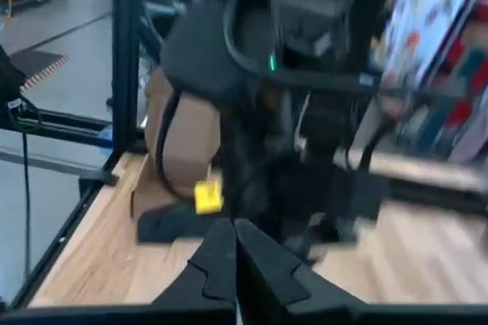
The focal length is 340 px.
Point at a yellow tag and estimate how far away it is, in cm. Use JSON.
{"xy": [207, 187], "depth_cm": 19.3}
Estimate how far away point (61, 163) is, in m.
1.827
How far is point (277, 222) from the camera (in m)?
0.217
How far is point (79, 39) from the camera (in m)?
3.601
